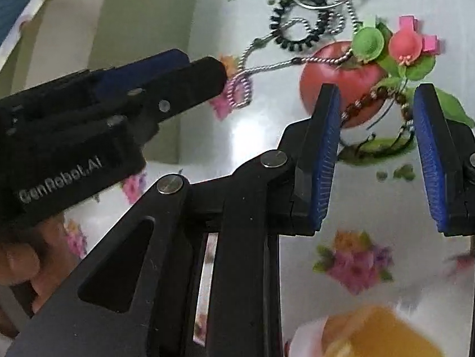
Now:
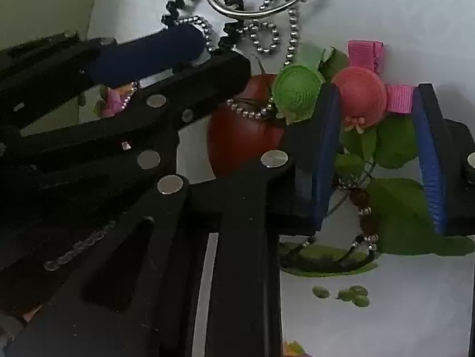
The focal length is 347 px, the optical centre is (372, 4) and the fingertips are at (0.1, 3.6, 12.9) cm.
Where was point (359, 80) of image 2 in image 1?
[404, 36]
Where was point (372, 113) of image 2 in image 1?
[414, 51]
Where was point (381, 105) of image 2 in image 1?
[419, 47]
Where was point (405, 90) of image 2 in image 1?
[430, 38]
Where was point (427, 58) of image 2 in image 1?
[430, 18]
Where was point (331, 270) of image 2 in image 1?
[387, 154]
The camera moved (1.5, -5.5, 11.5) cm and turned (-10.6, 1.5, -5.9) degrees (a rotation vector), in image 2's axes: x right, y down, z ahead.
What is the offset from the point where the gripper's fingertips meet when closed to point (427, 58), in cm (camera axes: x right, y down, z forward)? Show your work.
In image 1: (430, 18)
Lens distortion: small
Corrected for the turn = (430, 18) rotated by (10.6, -1.5, 5.9) degrees = (423, -41)
Disparity in y = -41 − 58 = -99 px
Pixels from centre = -41 − 4 = -45 px
Depth = (focal length × move down − pixels from centre × move ahead) ÷ disparity = (347 × (-5.5) − (-45) × 11.5) ÷ (-99) = (-1908.5 − (-517.5)) ÷ (-99) = -1391 ÷ (-99) = 14.1 cm
Right of the camera = (x − centre x) × depth ÷ focal length = (427 − 372) × 14.1 ÷ 347 = 2.2 cm
Down from the camera = (y − centre y) × depth ÷ focal length = (58 − 4) × 14.1 ÷ 347 = 2.2 cm
From the fingertips = (right, down, depth) − fingertips = (2.2, 2.2, 14.1) − (0.1, 3.6, 12.9) = (2.1, -1.4, 1.2) cm
Between the fingers? maybe
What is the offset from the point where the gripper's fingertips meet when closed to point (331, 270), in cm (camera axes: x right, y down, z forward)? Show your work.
In image 1: (387, 154)
Lens distortion: too large to triangulate
Depth ≈ 11.7 cm
Right of the camera ≈ -1.8 cm
Down from the camera ≈ 11.5 cm
From the fingertips = (right, down, depth) − fingertips = (-1.8, 11.5, 11.7) − (0.1, 3.6, 12.9) = (-1.9, 7.9, -1.2) cm
Between the fingers? no
